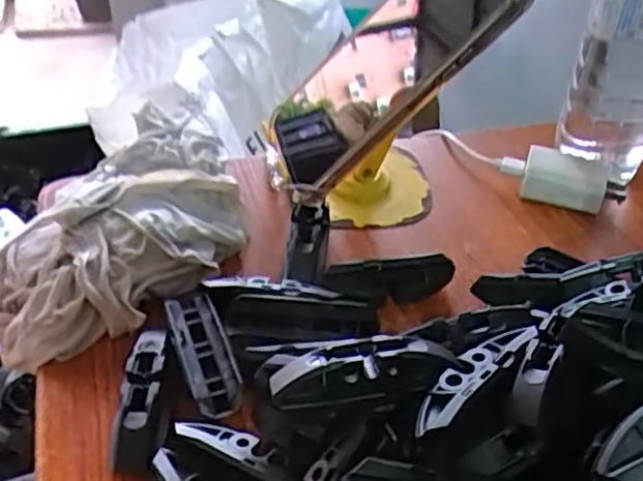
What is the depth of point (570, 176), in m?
0.440
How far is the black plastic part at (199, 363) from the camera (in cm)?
30.9
